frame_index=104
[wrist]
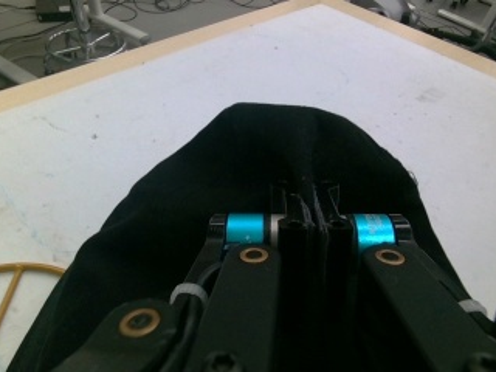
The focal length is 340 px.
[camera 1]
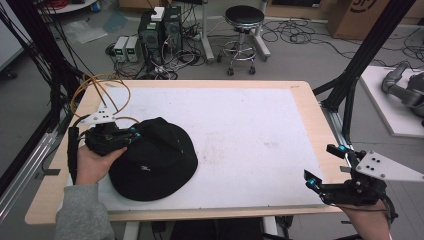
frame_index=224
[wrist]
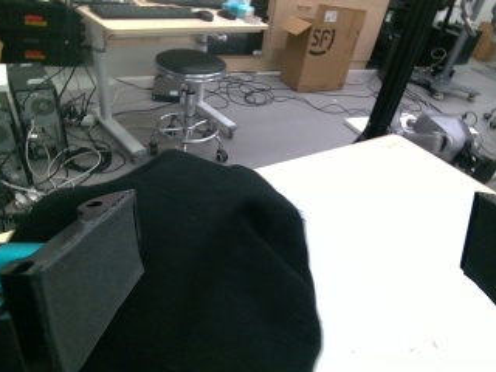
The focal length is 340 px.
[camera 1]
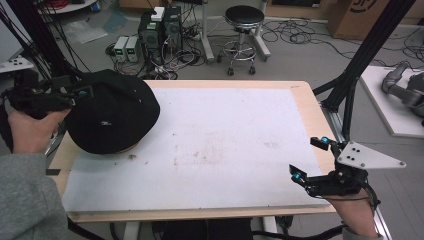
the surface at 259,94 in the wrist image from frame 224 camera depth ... 2.631 meters.
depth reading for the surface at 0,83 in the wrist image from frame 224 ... 1.334 meters.
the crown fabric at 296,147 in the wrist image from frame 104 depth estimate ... 0.135 meters.
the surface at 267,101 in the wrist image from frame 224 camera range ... 2.527 meters.
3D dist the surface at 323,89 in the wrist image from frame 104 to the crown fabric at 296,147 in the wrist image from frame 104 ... 0.331 meters.
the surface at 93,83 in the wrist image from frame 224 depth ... 2.379 meters.
